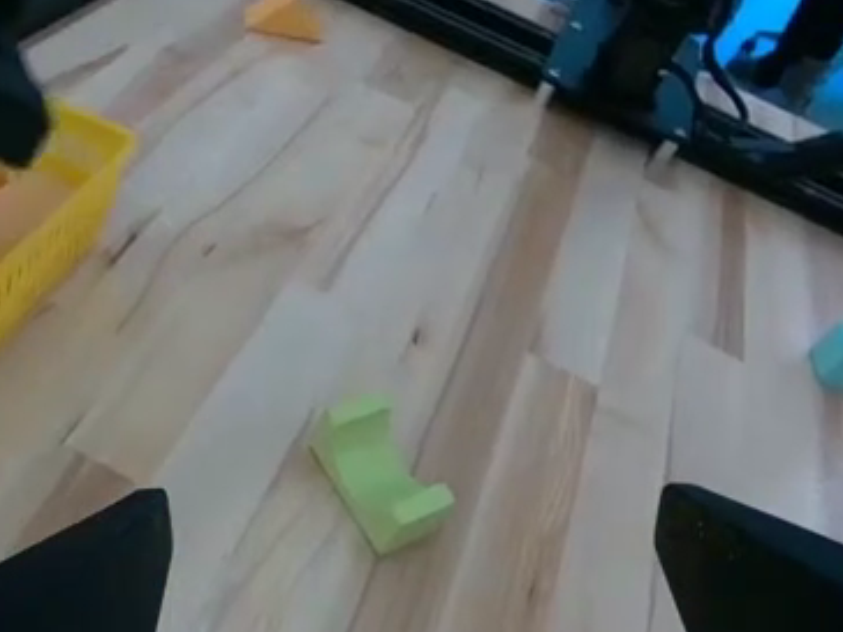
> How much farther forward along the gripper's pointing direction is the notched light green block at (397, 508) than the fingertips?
6.6 inches.
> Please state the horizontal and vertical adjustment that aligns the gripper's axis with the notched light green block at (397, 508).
Right by 0.4 inches and down by 3.5 inches.
